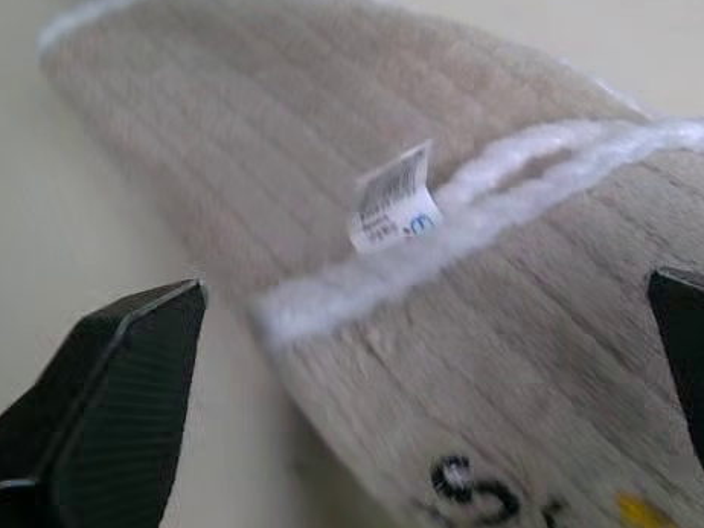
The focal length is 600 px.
Along the camera's viewing axis, the small white tag @ x=398, y=199 is 0.147 m out.
Seen from the camera, the point at x=500, y=360 lies at a depth of 0.117 m.
The point at x=633, y=403 lies at roughly 0.109 m from the camera.
The point at x=439, y=177 has a depth from the camera of 0.148 m.
Taking depth into account, the point at x=500, y=360 and the small white tag @ x=398, y=199 are 0.049 m apart.
Measured from the camera, the point at x=233, y=128 is 0.176 m away.
